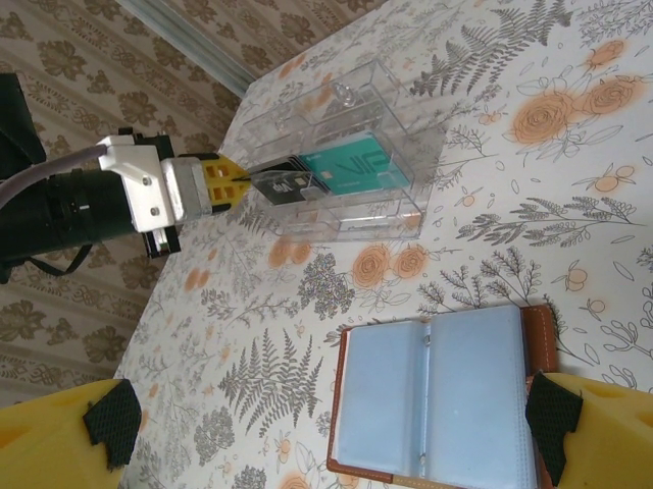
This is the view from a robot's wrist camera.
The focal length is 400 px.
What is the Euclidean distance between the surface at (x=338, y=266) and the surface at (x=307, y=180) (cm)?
8.5 cm

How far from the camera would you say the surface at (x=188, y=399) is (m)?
0.464 m

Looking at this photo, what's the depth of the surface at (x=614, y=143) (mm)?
242 mm

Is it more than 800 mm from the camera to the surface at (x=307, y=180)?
no

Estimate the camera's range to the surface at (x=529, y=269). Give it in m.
0.246 m

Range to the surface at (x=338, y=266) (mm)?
377 mm

